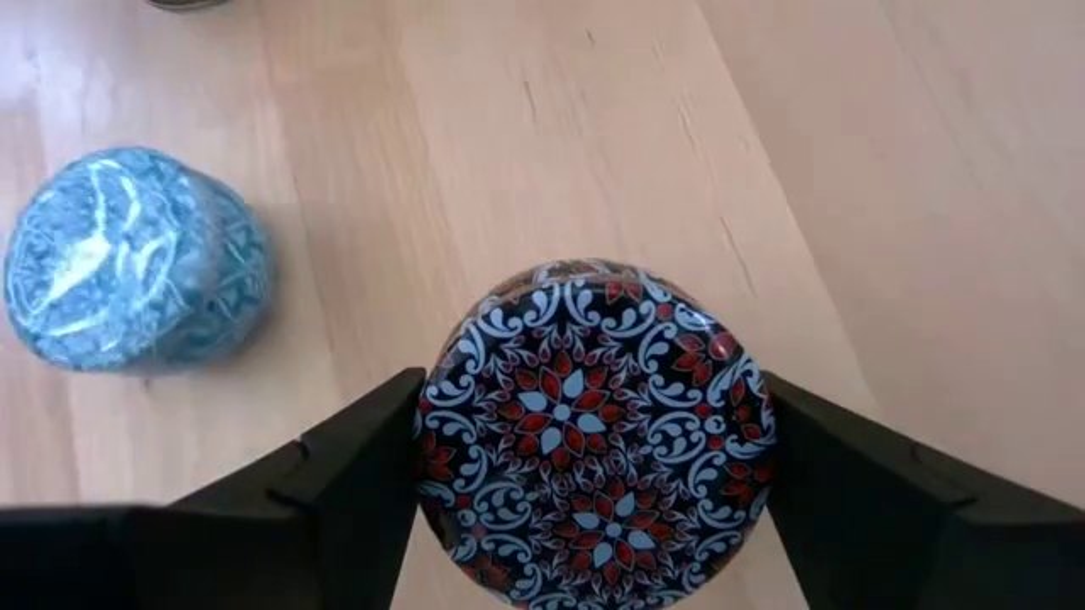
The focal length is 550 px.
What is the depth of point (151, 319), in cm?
13.4
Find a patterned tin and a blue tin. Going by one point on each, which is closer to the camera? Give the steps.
Patterned tin: at (592, 429), depth ≈ 8.4 cm
Blue tin: at (129, 256), depth ≈ 13.7 cm
Comparison: 8.4 < 13.7
Closer to the camera: patterned tin
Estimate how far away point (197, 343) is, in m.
0.147
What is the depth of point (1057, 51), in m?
0.145
